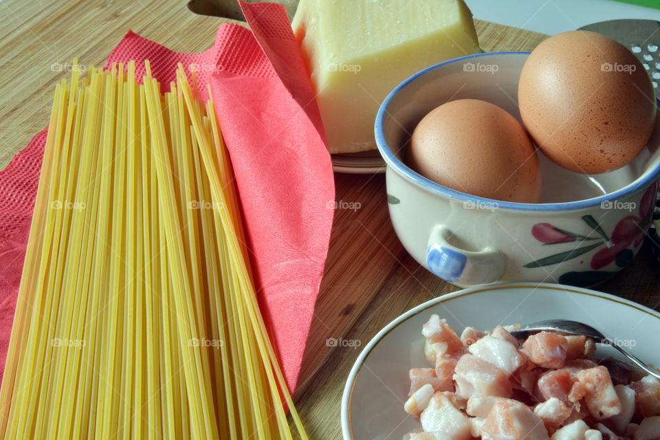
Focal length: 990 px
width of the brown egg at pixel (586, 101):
1.7 in.
